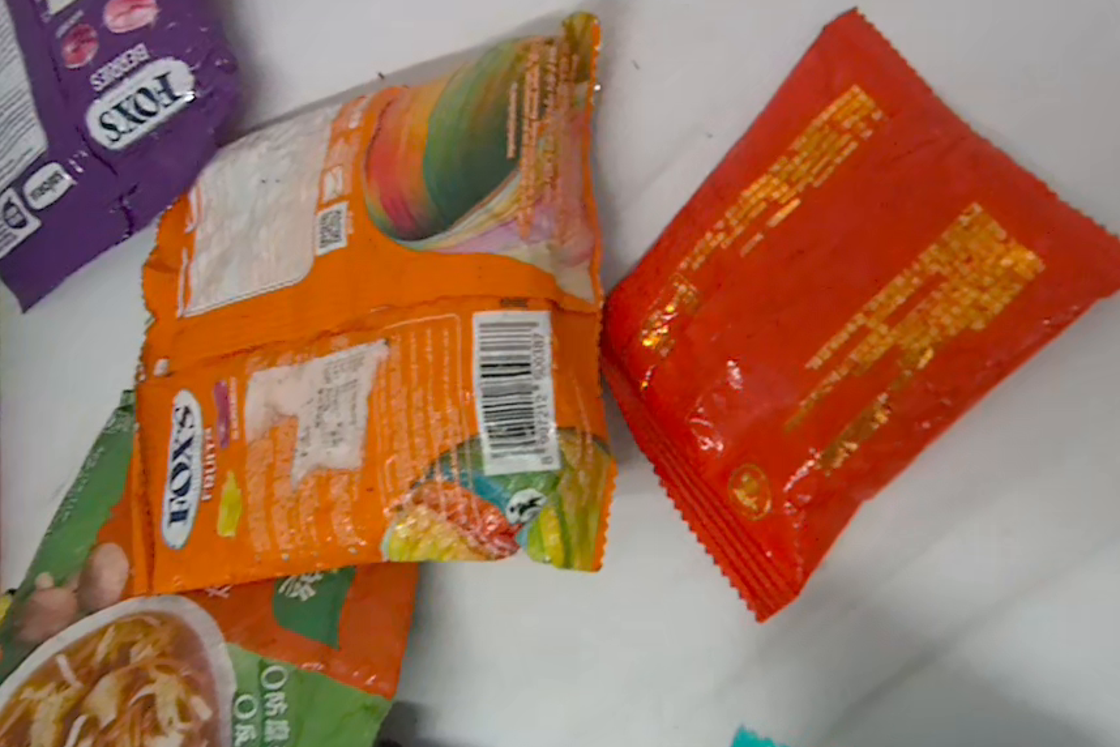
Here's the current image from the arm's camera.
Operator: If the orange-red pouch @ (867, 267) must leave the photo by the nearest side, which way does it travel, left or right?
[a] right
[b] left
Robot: [a] right
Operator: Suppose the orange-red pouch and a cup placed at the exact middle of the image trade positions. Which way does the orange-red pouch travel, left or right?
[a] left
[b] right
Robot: [a] left
